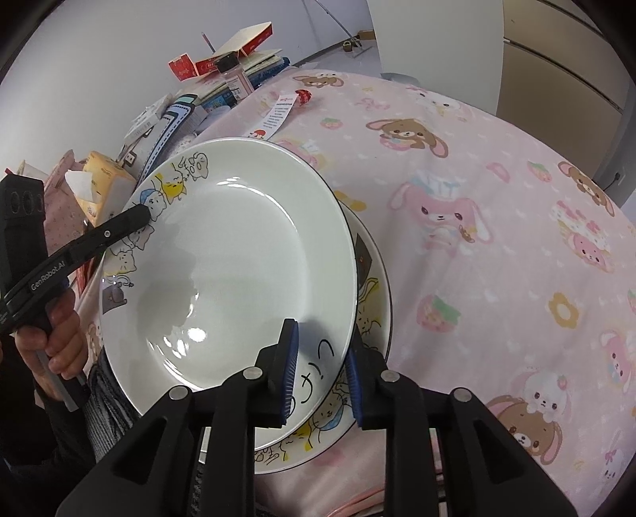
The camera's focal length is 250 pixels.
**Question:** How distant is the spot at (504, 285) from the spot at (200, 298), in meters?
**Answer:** 0.216 meters

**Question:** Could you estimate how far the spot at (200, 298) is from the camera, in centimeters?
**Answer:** 15.6 centimeters

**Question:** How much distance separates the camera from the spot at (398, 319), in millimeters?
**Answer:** 150 millimeters

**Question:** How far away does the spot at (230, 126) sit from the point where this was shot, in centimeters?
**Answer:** 29.3 centimeters

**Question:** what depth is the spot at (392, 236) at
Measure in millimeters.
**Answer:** 174 millimeters

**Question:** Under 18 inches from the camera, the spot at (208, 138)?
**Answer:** yes

